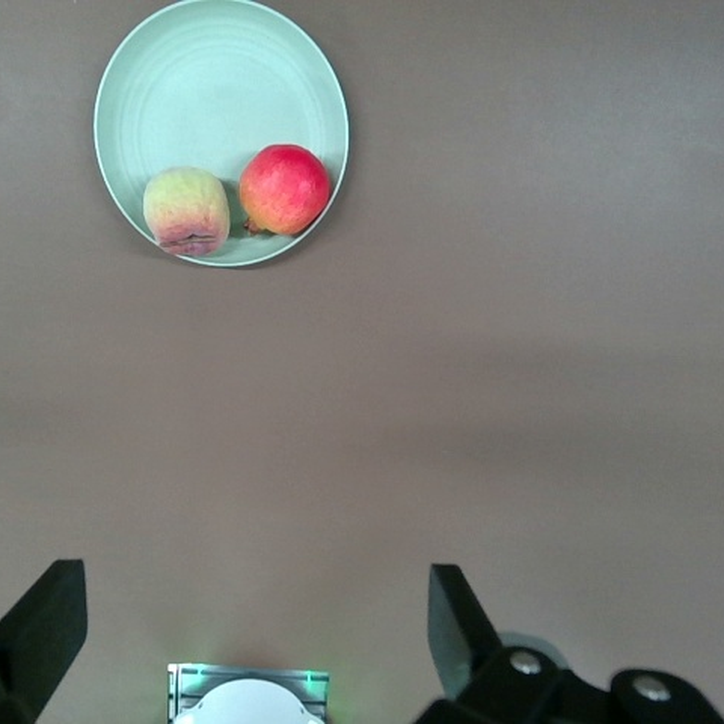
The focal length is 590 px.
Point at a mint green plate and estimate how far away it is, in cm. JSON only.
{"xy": [214, 82], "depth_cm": 52.6}
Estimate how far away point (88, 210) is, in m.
0.559
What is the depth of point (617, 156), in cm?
54.7
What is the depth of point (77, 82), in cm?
52.7
